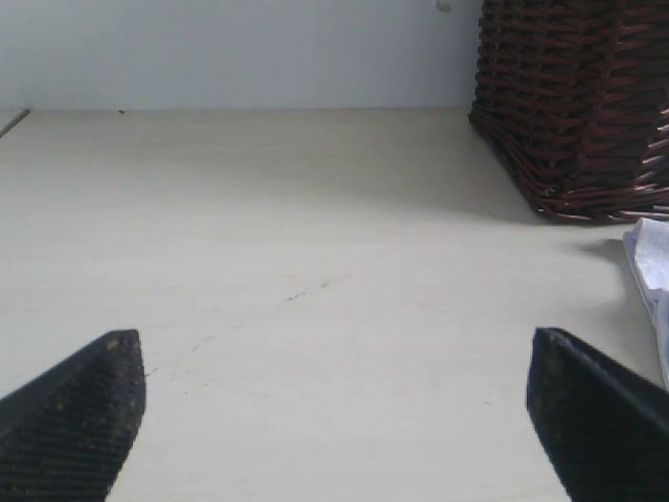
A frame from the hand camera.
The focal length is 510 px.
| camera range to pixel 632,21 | 35.4 cm |
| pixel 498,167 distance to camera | 53.6 cm |
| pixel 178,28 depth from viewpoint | 60.7 cm |
